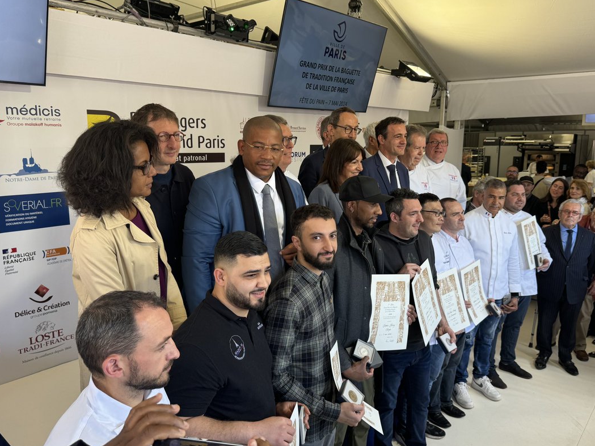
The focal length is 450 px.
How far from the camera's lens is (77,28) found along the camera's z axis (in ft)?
10.3

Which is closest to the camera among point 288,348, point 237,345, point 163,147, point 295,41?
point 237,345

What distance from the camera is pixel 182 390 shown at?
4.59 ft

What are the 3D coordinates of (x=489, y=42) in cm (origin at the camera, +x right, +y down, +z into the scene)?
(245, -231, 573)

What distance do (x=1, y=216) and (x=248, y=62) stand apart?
2567 millimetres

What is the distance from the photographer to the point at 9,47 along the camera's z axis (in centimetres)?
273

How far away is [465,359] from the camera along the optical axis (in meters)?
3.81

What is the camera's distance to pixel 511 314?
13.4 ft

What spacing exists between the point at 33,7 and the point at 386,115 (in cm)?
476

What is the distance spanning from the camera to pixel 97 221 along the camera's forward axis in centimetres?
169

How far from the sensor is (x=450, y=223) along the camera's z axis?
3198 millimetres

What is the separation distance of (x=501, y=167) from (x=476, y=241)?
25.4ft

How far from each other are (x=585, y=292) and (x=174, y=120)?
13.3ft

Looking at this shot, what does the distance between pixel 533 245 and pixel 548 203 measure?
2.23 metres

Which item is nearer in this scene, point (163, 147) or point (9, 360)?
point (163, 147)

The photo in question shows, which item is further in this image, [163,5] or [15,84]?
[163,5]

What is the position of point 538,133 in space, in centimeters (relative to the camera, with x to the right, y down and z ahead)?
(551, -205, 1019)

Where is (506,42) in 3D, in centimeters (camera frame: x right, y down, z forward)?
(263, -227, 564)

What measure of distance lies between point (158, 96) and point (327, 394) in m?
2.94

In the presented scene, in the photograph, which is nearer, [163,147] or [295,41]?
[163,147]

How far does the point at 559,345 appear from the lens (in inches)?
170

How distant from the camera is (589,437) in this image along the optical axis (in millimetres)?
3255

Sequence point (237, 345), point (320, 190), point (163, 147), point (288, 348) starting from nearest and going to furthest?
1. point (237, 345)
2. point (288, 348)
3. point (163, 147)
4. point (320, 190)
